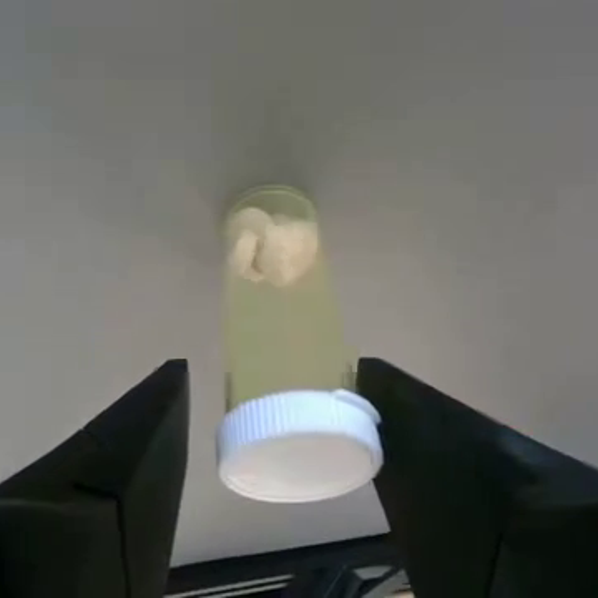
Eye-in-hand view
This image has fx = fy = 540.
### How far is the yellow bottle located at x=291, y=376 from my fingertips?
Around 0.02 meters, I'd say.

